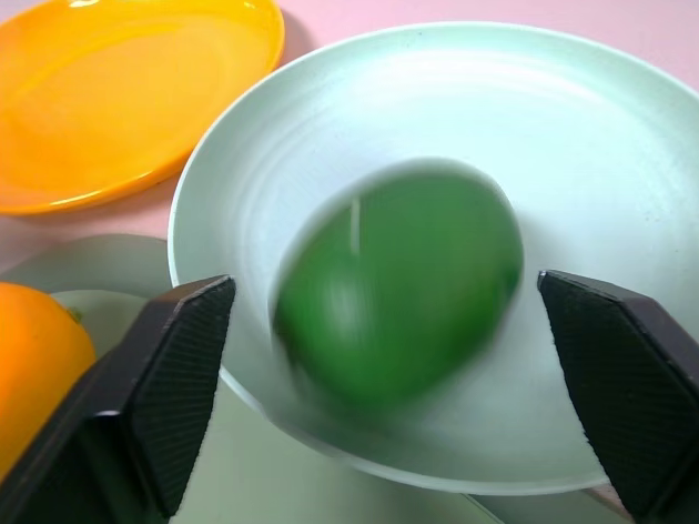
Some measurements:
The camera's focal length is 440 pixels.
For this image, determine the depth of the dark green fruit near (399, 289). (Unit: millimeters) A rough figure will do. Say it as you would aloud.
Ninety-nine millimetres.
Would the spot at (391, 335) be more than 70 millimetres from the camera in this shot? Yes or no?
Yes.
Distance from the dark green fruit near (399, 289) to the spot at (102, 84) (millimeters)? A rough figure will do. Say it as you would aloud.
Two hundred fifty millimetres.
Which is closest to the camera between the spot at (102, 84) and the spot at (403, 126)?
The spot at (403, 126).
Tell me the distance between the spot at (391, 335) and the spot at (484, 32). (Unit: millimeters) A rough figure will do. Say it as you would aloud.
One hundred fifty-six millimetres.
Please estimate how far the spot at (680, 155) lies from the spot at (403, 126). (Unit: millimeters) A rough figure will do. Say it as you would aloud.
One hundred four millimetres.
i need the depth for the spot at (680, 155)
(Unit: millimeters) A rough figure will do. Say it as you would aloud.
One hundred fifty-five millimetres.
